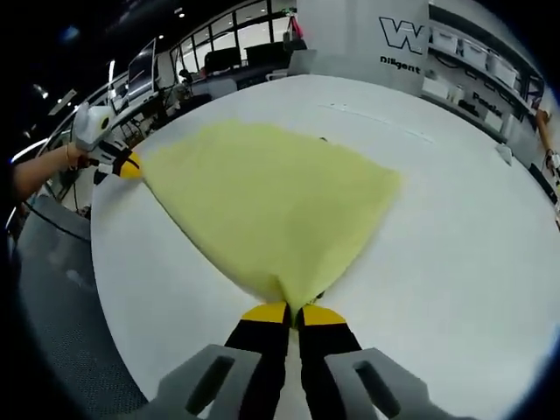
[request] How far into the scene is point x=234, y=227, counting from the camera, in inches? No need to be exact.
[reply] About 6 inches
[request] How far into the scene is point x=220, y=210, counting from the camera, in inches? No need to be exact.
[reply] About 7 inches
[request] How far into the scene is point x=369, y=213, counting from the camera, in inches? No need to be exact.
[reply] About 6 inches
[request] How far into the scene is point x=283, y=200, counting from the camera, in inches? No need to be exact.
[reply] About 7 inches
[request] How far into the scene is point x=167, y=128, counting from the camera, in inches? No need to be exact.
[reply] About 17 inches
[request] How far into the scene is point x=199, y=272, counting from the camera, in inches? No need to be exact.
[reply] About 6 inches
